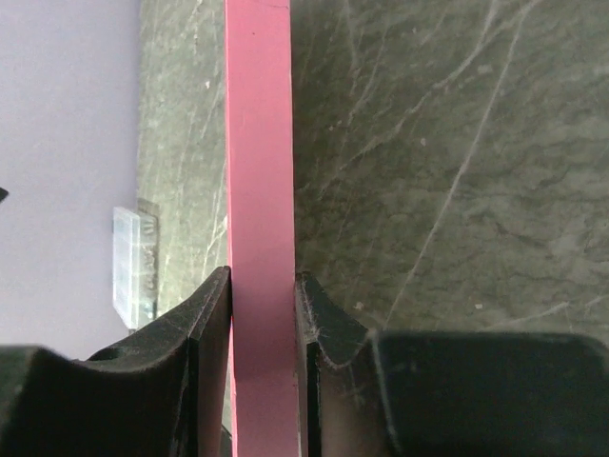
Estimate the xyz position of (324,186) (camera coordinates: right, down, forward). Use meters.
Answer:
(0.017, -0.036, 0.353)

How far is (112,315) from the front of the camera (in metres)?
0.831

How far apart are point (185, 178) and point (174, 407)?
0.565 m

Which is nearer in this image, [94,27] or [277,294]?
[277,294]

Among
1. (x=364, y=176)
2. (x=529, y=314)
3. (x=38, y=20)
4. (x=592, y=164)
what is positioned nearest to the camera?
(x=592, y=164)

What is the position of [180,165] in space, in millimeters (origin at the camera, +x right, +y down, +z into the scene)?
(-187, -95, 611)

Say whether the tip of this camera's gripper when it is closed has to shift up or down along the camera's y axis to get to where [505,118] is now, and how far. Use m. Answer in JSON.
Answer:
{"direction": "up", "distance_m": 0.078}

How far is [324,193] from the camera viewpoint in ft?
1.158

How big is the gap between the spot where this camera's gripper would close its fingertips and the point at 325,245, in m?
0.207

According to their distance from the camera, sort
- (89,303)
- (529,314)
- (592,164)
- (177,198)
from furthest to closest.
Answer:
(89,303) > (177,198) > (529,314) > (592,164)

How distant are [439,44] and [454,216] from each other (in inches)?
4.29

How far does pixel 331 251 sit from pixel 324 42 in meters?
0.176

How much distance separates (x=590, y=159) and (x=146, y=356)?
0.215 m

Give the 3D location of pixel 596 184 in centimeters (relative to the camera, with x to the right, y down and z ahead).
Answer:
(13.7, -2.1, 19.9)

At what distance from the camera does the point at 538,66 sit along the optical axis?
217 mm

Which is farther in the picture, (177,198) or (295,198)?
(177,198)

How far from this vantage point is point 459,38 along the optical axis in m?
0.251

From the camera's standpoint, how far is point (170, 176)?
2.125 ft

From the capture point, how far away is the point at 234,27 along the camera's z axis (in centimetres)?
13.3

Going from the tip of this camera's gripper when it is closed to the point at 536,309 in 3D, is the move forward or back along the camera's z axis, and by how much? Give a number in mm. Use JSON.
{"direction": "forward", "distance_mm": 72}

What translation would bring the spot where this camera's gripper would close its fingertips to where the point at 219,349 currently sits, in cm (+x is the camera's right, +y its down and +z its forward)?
(-0.9, 1.4, -4.2)

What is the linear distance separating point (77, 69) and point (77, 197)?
234mm

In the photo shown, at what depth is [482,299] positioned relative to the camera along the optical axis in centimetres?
24.4

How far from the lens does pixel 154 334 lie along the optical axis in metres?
0.084

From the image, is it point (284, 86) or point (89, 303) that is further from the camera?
point (89, 303)

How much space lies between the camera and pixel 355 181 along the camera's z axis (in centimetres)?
32.4

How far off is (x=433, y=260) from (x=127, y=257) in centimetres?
58.9
